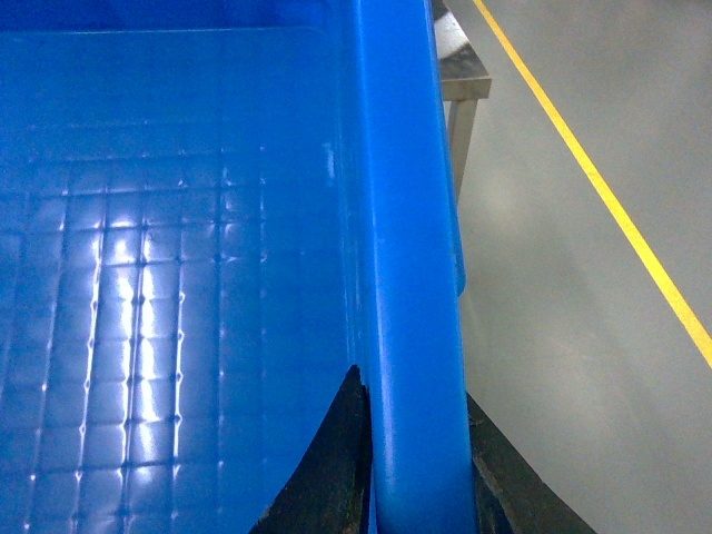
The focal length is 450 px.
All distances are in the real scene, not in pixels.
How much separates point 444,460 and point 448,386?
0.45 inches

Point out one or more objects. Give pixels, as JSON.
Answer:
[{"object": "metal frame leg", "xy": [458, 106]}]

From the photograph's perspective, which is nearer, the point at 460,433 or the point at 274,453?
the point at 460,433

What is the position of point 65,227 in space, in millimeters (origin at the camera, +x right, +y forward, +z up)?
(-164, 243, 27)

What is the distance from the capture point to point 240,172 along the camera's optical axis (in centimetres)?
25.2

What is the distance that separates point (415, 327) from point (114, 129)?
257 mm

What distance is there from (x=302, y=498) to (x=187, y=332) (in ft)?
0.610

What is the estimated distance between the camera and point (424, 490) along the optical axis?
0.230 feet

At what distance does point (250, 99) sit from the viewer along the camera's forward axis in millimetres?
263

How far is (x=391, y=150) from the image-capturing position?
0.270 feet

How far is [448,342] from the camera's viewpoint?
7.6cm

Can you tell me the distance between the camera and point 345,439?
0.069 metres

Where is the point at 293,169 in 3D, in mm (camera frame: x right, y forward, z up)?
(-40, 252, 61)

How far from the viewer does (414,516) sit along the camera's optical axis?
70 millimetres

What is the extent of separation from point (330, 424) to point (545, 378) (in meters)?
1.270

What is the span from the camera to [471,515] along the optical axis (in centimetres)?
7.0

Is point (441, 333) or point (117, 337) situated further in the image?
point (117, 337)
